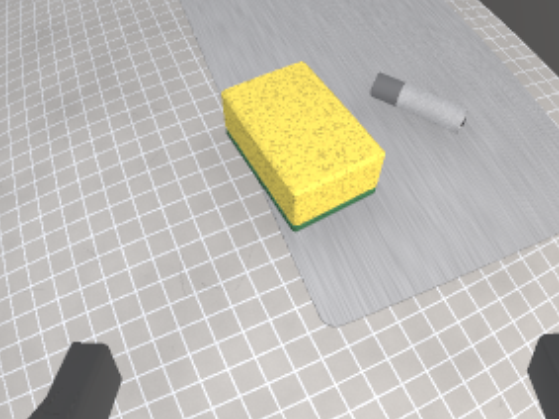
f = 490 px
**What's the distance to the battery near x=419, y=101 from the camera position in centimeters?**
~30.6 cm.

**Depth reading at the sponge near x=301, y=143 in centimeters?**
~25.6 cm.

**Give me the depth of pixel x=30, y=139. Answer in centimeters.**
~31.7 cm.

